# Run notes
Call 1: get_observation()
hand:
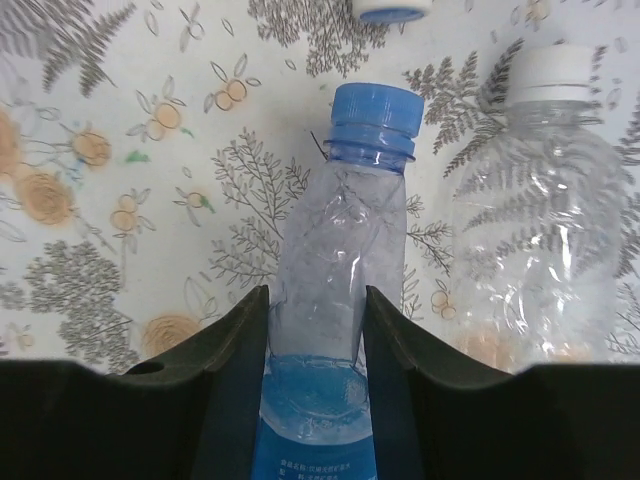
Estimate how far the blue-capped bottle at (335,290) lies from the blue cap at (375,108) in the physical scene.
about 60 mm

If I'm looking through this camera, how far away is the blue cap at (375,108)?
about 127 mm

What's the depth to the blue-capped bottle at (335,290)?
about 126 mm

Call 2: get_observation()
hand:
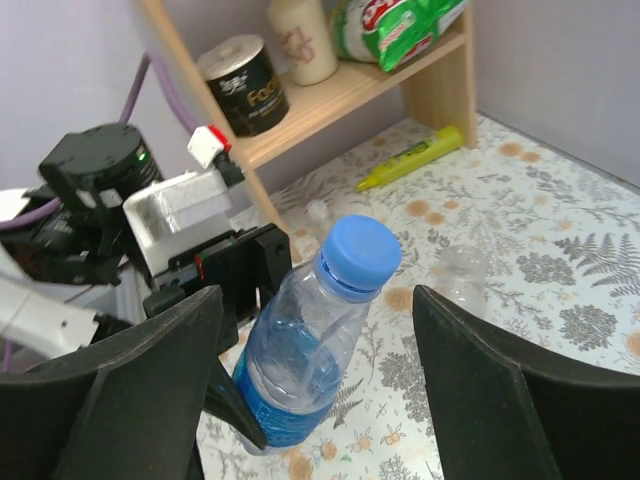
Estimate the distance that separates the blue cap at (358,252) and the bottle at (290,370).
about 81 mm

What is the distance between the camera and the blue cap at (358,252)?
about 157 mm

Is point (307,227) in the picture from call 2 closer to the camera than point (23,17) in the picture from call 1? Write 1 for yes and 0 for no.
0

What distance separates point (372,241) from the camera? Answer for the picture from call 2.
about 162 mm

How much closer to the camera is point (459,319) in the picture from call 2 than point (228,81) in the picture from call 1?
81 mm

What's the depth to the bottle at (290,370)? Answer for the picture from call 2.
about 201 mm

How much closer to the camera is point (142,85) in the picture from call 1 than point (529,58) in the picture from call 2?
447 mm

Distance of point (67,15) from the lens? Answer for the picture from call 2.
about 545 mm

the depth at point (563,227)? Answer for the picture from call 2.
about 555 mm

